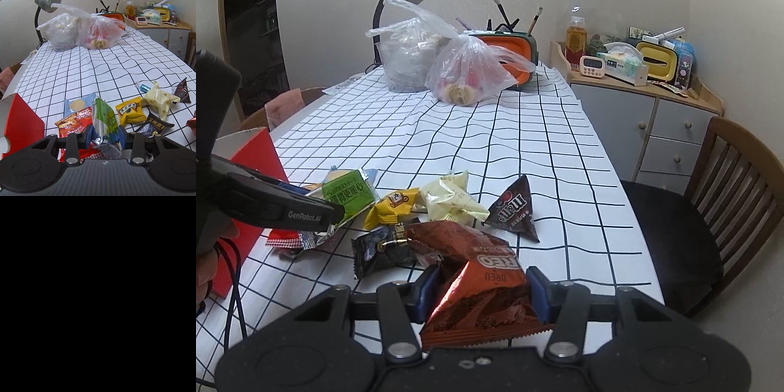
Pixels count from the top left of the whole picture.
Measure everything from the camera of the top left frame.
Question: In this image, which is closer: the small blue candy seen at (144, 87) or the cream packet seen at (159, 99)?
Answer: cream packet

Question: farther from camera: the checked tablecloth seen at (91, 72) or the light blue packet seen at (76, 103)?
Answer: checked tablecloth

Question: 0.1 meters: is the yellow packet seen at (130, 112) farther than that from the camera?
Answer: yes

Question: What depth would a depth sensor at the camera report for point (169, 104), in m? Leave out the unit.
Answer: 0.184

